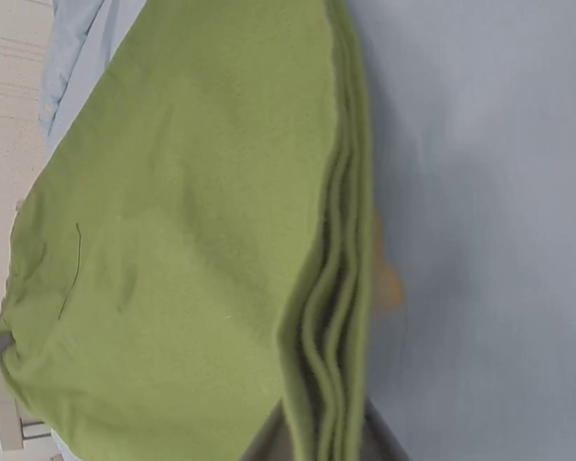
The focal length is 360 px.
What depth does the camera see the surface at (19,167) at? Approx. 99.1 in
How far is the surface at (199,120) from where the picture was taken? Approx. 6.2 in
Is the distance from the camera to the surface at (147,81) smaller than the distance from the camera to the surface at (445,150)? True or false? False
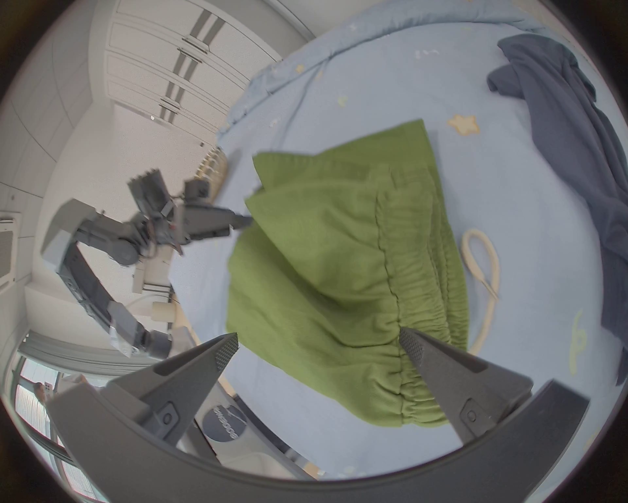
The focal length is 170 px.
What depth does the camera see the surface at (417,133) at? Approx. 5.2 in
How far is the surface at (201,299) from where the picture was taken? Approx. 15.0 in
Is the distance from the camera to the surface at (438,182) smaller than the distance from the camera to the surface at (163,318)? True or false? True
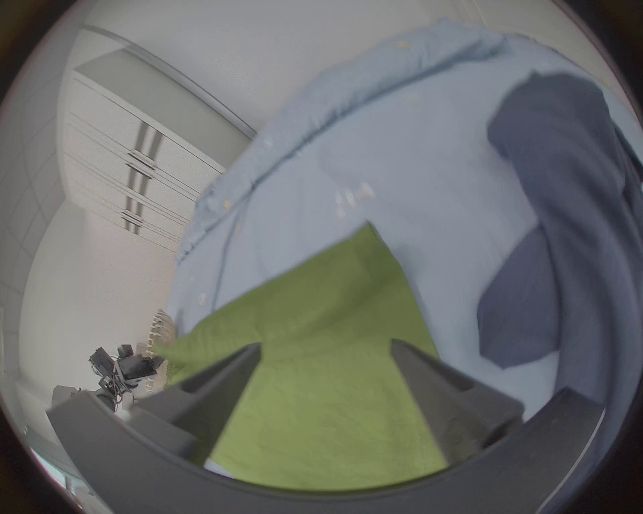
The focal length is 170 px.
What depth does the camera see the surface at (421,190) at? Approx. 5.4 in
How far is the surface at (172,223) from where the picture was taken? Approx. 51.5 in
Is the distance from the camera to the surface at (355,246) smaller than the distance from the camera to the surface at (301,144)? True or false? True
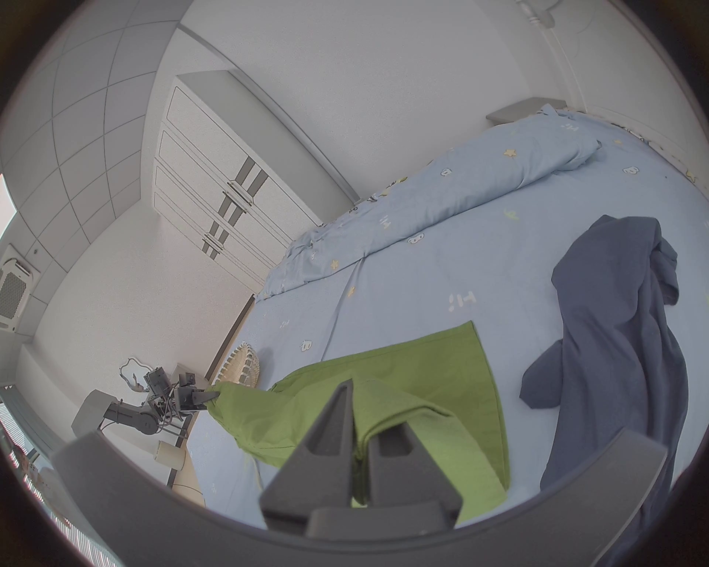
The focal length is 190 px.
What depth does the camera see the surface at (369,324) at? Approx. 16.0 in
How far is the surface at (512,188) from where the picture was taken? Approx. 13.6 in
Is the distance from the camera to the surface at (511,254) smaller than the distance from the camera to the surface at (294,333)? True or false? True
